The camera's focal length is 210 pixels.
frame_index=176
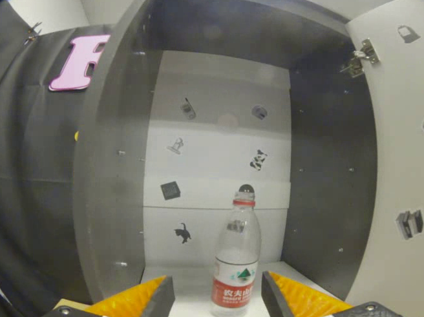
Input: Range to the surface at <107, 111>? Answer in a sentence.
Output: The range from the camera to the surface at <107, 111> is 7.2 inches.
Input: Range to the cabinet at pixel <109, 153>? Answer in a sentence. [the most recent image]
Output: The camera is separated from the cabinet at pixel <109, 153> by 8.0 inches.
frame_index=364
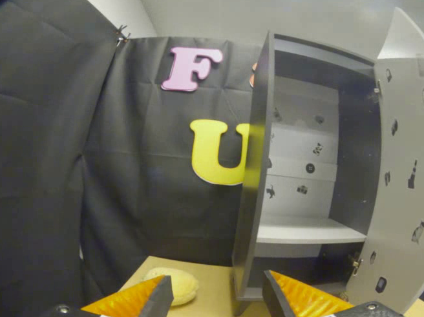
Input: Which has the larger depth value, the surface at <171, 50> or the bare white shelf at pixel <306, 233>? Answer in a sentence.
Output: Of the surface at <171, 50> and the bare white shelf at pixel <306, 233>, the more remote from the camera is the surface at <171, 50>.
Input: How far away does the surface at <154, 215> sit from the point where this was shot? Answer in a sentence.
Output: Measured from the camera, the surface at <154, 215> is 35.4 inches away.
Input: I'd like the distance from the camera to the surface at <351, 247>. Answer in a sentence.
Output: From the viewpoint of this photo, the surface at <351, 247> is 20.2 inches away.
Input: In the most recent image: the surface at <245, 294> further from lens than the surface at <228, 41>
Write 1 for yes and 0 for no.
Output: 0
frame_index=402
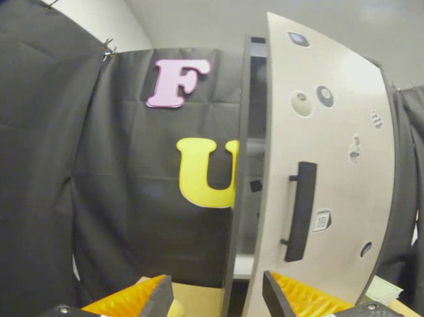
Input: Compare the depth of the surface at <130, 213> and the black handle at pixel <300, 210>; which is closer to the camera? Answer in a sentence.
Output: Depth-wise, of the surface at <130, 213> and the black handle at pixel <300, 210>, the nearer is the black handle at pixel <300, 210>.
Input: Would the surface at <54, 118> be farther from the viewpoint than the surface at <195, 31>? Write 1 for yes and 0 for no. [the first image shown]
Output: 1
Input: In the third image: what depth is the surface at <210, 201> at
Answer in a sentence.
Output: The picture puts the surface at <210, 201> at a depth of 32.8 inches.
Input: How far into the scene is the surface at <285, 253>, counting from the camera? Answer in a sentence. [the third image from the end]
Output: The distance between the lens and the surface at <285, 253> is 19.1 inches.
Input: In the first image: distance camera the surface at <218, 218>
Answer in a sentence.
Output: The surface at <218, 218> appears at a camera distance of 18.8 inches.
